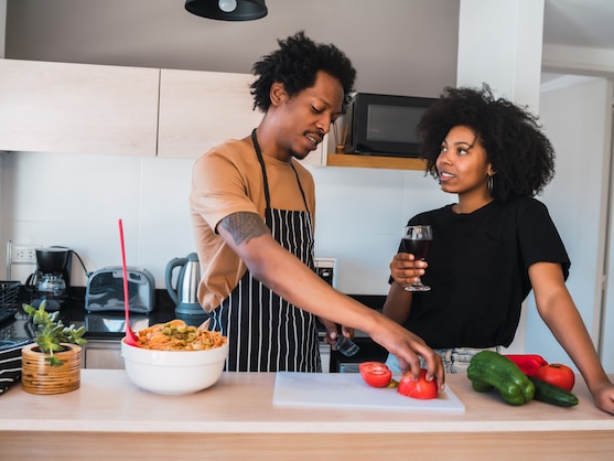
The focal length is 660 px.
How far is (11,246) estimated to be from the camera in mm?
3238

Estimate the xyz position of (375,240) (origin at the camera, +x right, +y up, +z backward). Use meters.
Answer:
(0.36, -0.05, -3.42)

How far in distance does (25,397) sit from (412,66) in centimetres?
267

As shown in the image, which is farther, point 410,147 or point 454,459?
point 410,147

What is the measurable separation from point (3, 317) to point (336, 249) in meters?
1.59

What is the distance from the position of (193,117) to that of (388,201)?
1111 mm

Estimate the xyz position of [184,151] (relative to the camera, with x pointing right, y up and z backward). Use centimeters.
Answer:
(-54, 35, -292)

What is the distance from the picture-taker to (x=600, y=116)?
147 inches

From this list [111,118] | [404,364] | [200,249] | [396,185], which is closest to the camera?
[404,364]

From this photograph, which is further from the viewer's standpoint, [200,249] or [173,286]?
[173,286]

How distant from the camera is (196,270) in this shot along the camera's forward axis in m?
3.01

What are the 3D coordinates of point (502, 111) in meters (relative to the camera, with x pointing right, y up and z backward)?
(0.61, 0.37, -2.05)

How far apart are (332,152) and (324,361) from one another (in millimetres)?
1048

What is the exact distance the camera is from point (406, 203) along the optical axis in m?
3.43

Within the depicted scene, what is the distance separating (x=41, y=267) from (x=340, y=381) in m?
2.08

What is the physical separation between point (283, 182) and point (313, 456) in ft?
2.70

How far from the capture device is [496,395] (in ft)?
4.88

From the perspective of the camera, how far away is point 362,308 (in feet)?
4.56

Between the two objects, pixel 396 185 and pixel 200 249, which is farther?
pixel 396 185

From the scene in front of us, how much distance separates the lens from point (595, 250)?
148 inches

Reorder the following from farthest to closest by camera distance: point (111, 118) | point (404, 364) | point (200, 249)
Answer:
1. point (111, 118)
2. point (200, 249)
3. point (404, 364)

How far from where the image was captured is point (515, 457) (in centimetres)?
146

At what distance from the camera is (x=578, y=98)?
13.1 feet
